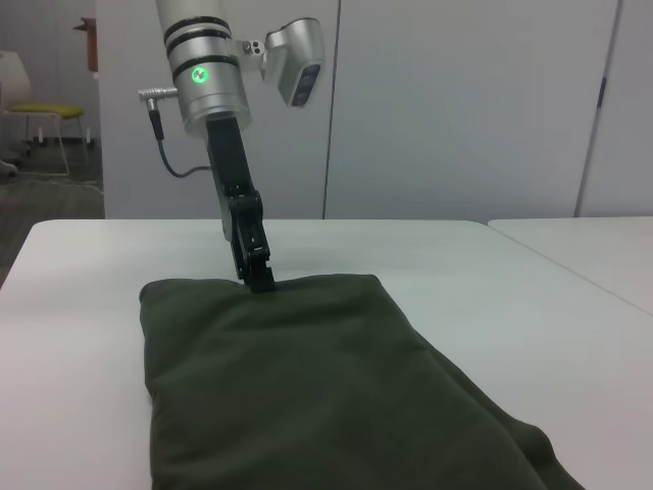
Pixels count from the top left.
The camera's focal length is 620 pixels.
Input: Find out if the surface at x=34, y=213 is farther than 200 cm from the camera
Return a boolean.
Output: True
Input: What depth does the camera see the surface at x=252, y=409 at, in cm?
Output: The depth is 33.6 cm.
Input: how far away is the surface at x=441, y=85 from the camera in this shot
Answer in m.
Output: Close to 0.935 m.
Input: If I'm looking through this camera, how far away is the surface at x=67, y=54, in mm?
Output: I'd estimate 4343 mm.
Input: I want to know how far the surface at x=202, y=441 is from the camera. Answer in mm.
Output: It's roughly 313 mm from the lens.
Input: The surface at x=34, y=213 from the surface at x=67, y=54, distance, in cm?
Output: It comes to 185.3 cm.
